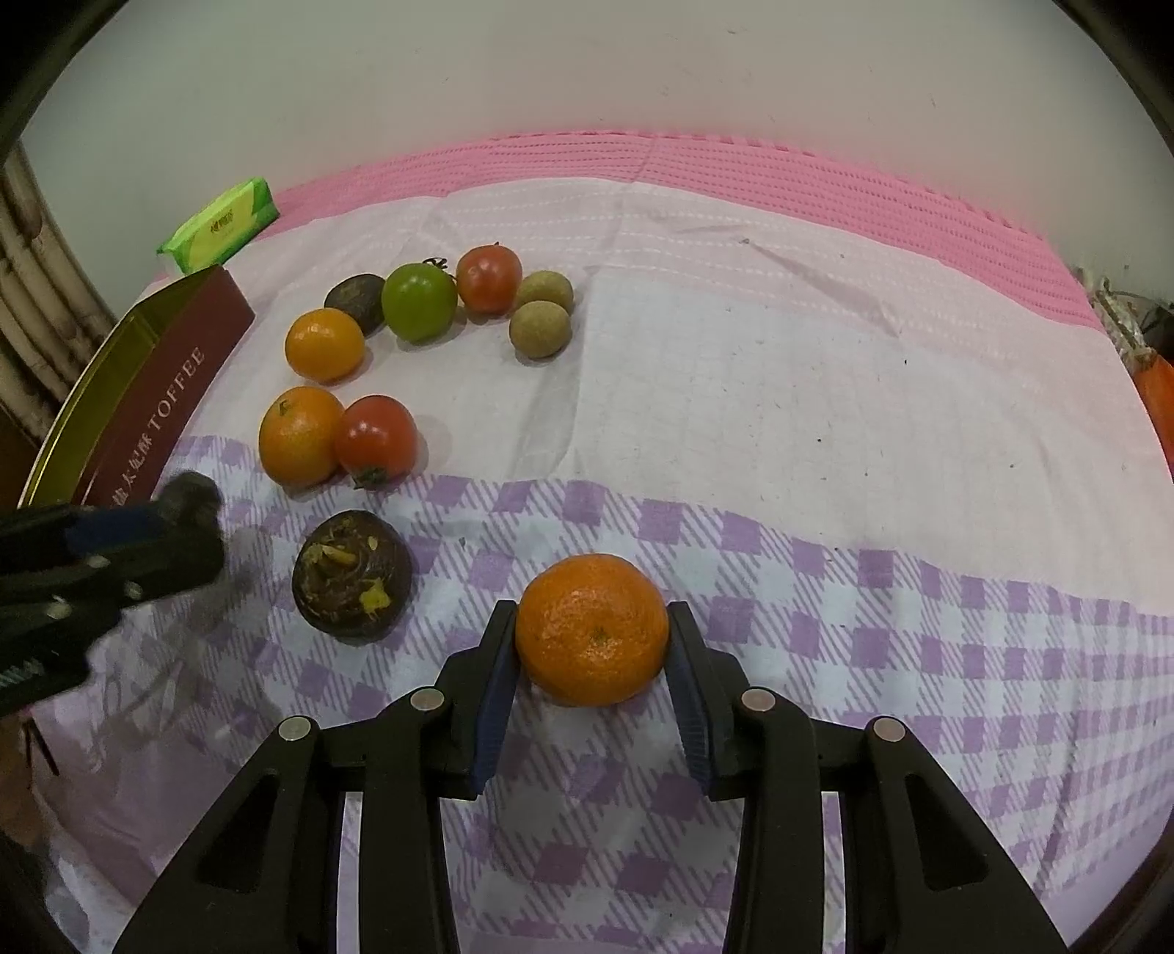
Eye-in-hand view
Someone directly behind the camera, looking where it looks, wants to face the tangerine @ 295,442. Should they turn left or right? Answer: left
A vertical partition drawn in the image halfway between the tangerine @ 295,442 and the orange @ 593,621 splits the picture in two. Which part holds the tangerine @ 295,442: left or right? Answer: left
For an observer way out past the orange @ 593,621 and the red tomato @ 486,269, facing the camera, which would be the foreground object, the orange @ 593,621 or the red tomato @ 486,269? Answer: the red tomato
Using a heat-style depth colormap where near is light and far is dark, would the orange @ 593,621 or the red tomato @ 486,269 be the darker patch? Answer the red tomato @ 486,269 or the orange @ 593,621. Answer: the red tomato
